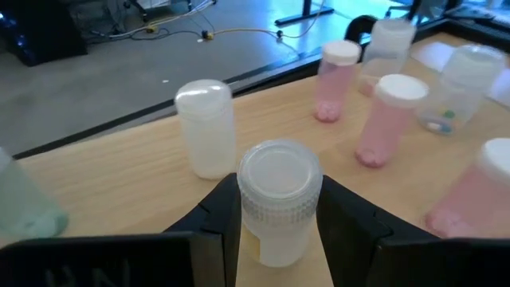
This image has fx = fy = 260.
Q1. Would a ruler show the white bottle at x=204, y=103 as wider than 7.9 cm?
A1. No.

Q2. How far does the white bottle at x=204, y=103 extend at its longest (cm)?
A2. ~6.6 cm.

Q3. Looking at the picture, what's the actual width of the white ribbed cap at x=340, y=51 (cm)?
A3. ~2.5 cm.

